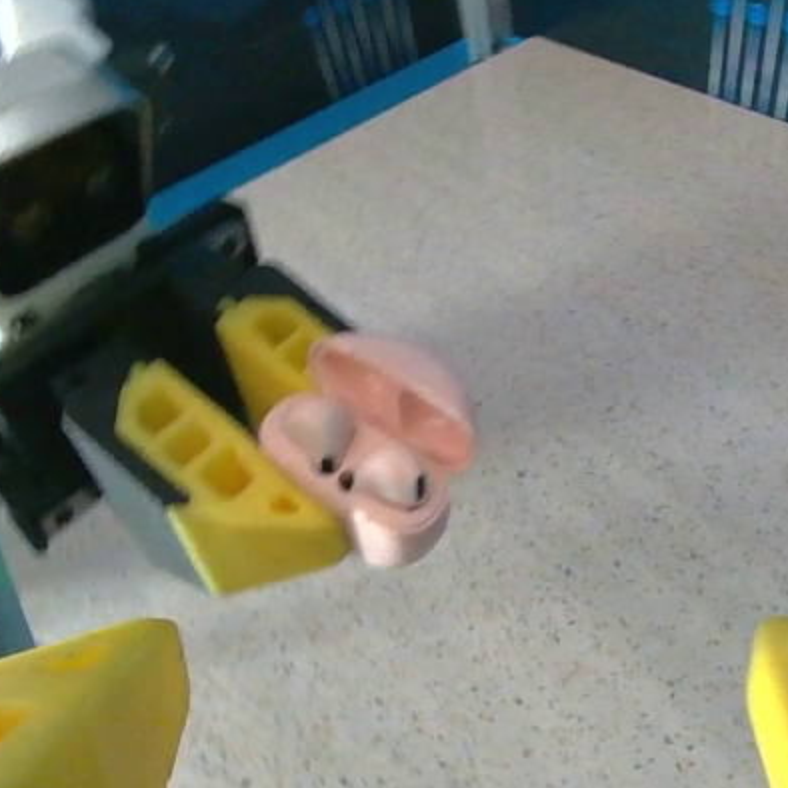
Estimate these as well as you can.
Is the claw currently positioned left of the earbud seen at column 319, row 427? Return a boolean.
Answer:
false
Judging by the photo, are the gripper fingertips left of the charging case seen at column 407, row 403 or right of it?
Answer:
right
Will the fingertips go beyond the earbud if the gripper is pushed forward 0.1 m? Return a boolean.
Answer:
true
